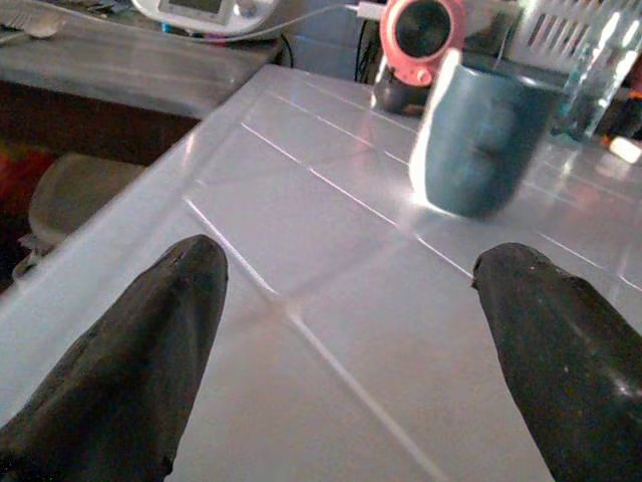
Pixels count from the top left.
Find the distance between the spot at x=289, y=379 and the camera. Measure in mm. about 141 millimetres
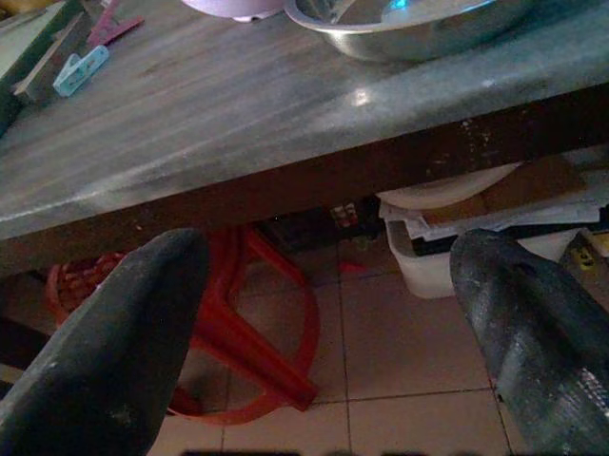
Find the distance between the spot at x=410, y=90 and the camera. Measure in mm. about 172 millimetres
